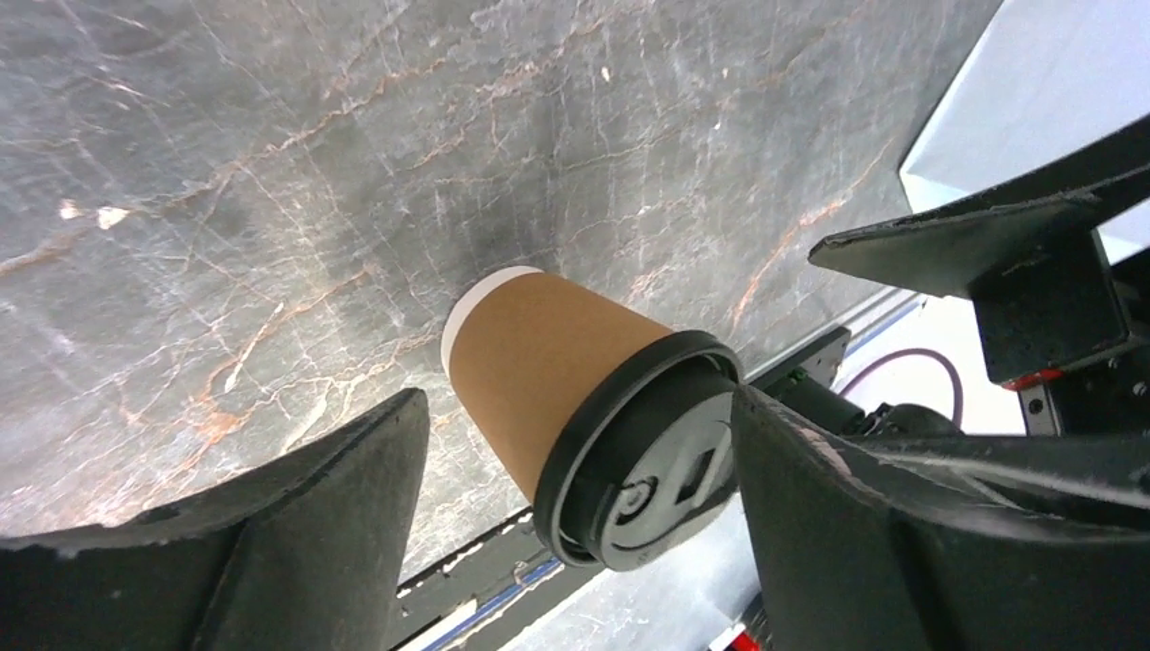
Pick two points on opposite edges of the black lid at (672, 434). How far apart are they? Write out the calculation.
True size ≈ 8.2 cm
Endpoints: (555, 552), (739, 369)
Apparent size = √((739 - 555)² + (552 - 369)²) = 260 px
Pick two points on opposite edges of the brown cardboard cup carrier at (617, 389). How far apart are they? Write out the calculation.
True size ≈ 8.0 cm
Endpoints: (499, 459), (710, 335)
Apparent size = √((710 - 499)² + (459 - 335)²) = 245 px
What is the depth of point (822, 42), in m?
0.303
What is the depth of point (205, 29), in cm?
13.8
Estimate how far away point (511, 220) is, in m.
0.226
